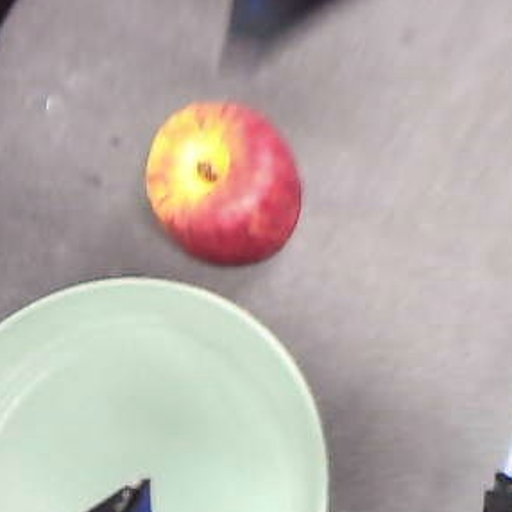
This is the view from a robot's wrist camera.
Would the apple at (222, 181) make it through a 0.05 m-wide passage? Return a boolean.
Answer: false
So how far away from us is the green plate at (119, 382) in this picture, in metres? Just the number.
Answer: 0.40
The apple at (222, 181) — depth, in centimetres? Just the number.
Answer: 36
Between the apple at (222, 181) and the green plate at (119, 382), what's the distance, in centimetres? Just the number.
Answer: 11
